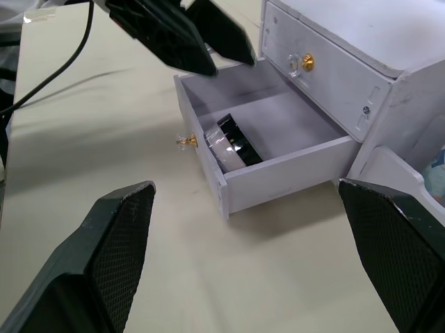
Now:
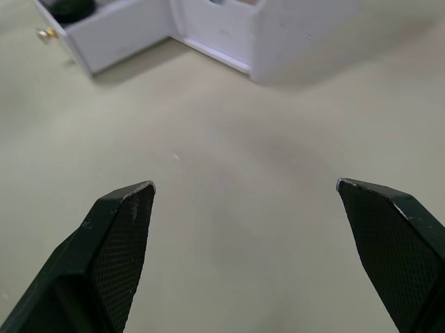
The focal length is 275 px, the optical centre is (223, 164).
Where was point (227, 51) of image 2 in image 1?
hidden
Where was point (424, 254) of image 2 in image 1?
on the gripper
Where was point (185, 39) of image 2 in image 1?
hidden
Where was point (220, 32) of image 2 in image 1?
hidden
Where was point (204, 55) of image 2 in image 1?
hidden
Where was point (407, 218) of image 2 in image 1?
on the gripper
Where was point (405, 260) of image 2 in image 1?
on the gripper
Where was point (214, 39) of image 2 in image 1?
hidden
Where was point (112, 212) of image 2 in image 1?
on the gripper
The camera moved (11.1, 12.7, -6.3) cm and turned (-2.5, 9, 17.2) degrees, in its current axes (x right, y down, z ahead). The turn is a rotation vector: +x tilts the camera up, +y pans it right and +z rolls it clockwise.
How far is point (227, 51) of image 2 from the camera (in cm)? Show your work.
In image 1: hidden, so can't triangulate
Depth ≈ 28.0 cm
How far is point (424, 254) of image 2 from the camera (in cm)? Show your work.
In image 1: it moves with the camera, so can't triangulate
Depth ≈ 6.0 cm
